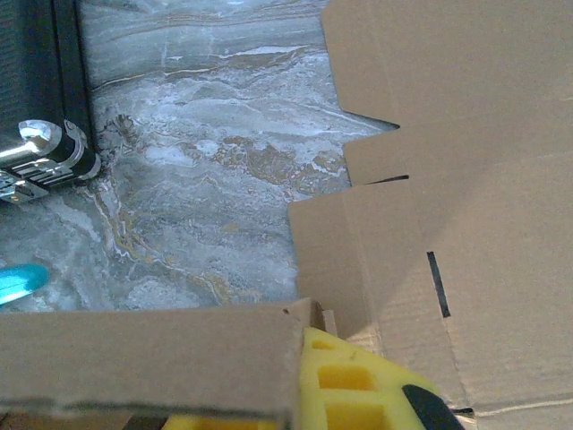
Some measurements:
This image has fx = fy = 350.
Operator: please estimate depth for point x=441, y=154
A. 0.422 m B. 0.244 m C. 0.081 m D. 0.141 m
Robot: B. 0.244 m
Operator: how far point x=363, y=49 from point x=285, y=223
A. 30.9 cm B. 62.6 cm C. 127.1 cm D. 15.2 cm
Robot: D. 15.2 cm
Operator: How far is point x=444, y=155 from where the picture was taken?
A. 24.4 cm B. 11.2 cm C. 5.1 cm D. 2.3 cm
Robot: A. 24.4 cm
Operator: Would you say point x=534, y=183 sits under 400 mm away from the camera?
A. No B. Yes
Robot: B. Yes
